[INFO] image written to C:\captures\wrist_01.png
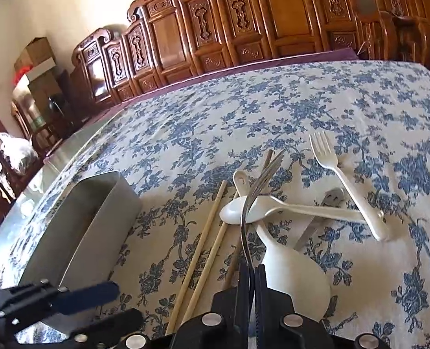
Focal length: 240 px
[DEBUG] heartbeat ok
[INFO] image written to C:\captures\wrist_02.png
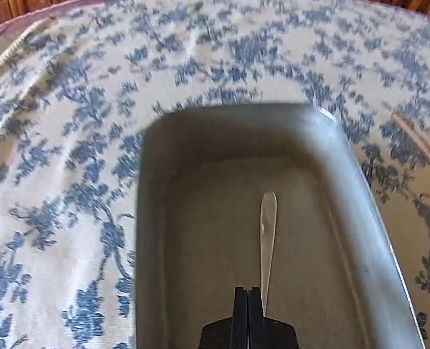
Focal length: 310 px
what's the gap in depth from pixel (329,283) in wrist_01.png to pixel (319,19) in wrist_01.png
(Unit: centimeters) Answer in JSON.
{"answer_cm": 80}
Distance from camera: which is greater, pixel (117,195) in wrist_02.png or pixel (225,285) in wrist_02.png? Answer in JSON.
{"answer": "pixel (117,195) in wrist_02.png"}
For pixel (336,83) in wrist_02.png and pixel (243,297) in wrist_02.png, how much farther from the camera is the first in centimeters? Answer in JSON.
{"answer_cm": 20}
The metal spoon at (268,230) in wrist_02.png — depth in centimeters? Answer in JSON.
{"answer_cm": 20}
